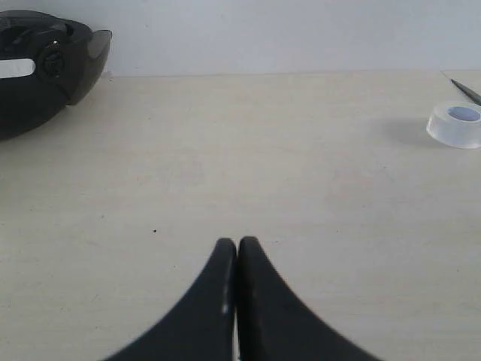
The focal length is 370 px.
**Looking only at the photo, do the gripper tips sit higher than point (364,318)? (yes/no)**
yes

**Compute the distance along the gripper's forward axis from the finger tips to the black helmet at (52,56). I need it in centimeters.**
36.2 centimeters

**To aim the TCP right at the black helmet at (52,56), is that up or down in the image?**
up

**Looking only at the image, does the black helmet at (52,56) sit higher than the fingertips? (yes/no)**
yes

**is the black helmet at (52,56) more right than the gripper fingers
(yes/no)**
no

